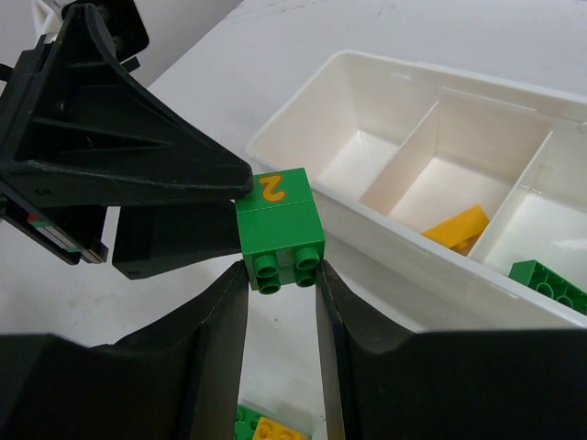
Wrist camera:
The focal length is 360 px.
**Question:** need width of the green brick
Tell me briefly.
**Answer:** The width of the green brick is 3.1 cm.

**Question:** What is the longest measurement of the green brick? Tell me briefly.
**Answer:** Tip to tip, the green brick measures about 4.6 cm.

